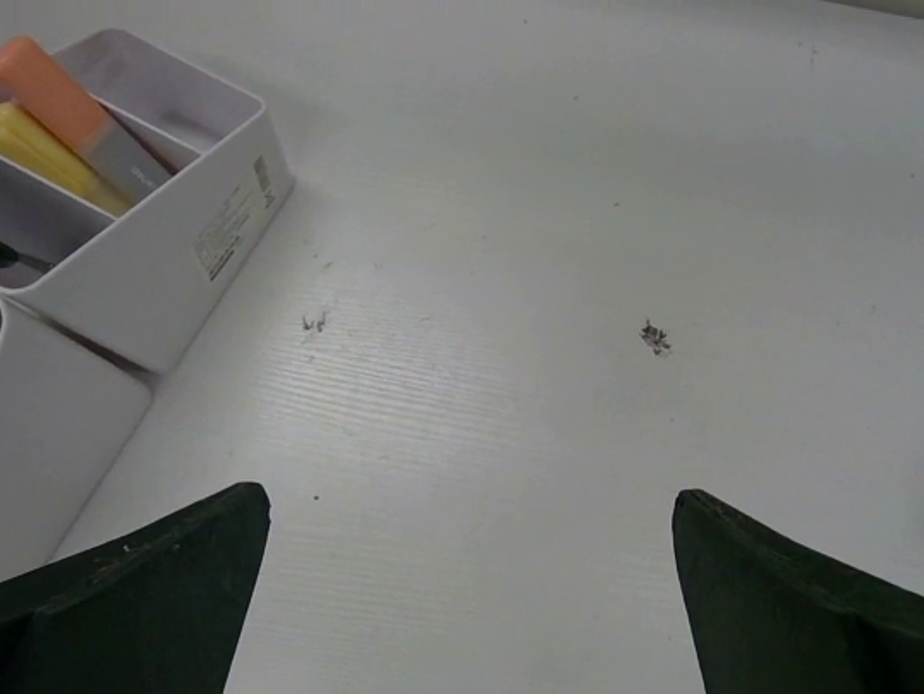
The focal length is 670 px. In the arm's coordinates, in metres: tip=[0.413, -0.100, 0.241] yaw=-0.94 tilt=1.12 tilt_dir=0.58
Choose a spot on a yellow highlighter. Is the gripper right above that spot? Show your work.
Yellow highlighter: pixel (11, 133)
Going straight down, the gripper lands at: (440, 548)
Error right in the picture: about -0.194 m
Error up in the picture: about 0.172 m
Picture right, in the arm's axes = (cos(yaw), sin(yaw)) = (cos(-0.94), sin(-0.94)) = (0.590, -0.808)
Picture up, in the arm's axes = (-sin(yaw), cos(yaw)) = (0.808, 0.590)
Move = error right * picture right + error up * picture up = -0.194 * (0.590, -0.808) + 0.172 * (0.808, 0.590) = (0.025, 0.258) m
Target = tip + move = (0.413, -0.100) + (0.025, 0.258) = (0.438, 0.158) m
Distance to move = sqrt(0.025^2 + 0.258^2) = 0.259 m
Lined up (within 0.02 m)? 0.259 >= 0.02, so no
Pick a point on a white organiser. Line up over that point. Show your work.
White organiser: pixel (138, 282)
Going straight down, the gripper lands at: (440, 548)
Error right in the picture: about -0.141 m
Error up in the picture: about 0.113 m
Picture right, in the arm's axes = (cos(yaw), sin(yaw)) = (cos(-0.94), sin(-0.94)) = (0.590, -0.808)
Picture up, in the arm's axes = (-sin(yaw), cos(yaw)) = (0.808, 0.590)
Move = error right * picture right + error up * picture up = -0.141 * (0.590, -0.808) + 0.113 * (0.808, 0.590) = (0.008, 0.181) m
Target = tip + move = (0.413, -0.100) + (0.008, 0.181) = (0.421, 0.081) m
Distance to move = sqrt(0.008^2 + 0.181^2) = 0.181 m
Lined up to begin with (within 0.02 m)? 0.181 >= 0.02, so no
